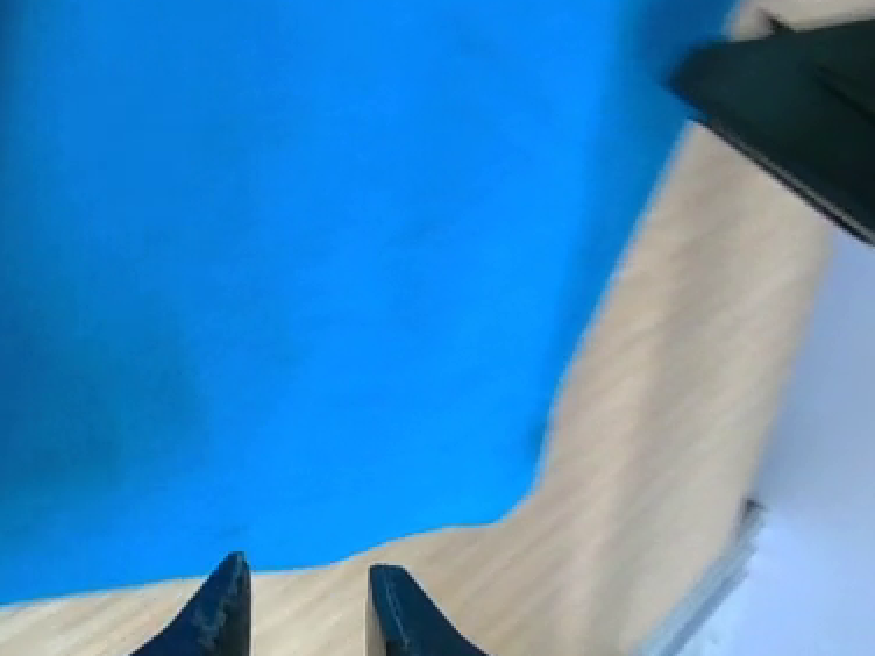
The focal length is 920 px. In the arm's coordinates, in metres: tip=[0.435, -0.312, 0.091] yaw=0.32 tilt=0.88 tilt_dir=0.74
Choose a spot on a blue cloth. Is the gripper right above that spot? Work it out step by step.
Blue cloth: at (194, 222)
Going straight down, the gripper lands at: (89, 437)
Error right in the picture ≈ 0.028 m
Error up in the picture ≈ 0.038 m
Picture right, in the arm's axes = (cos(yaw), sin(yaw)) = (cos(0.32), sin(0.32)) = (0.949, 0.315)
Picture up, in the arm's axes = (-sin(yaw), cos(yaw)) = (-0.315, 0.949)
Move = error right × picture right + error up × picture up = 0.028 × (0.949, 0.315) + 0.038 × (-0.315, 0.949) = (0.015, 0.045) m
Goal = tip + move = (0.435, -0.312) + (0.015, 0.045) = (0.450, -0.267) m
Length of the move = √(0.015² + 0.045²) = 0.047 m
Lined up (within 0.02 m)? 0.047 ≥ 0.02, so no
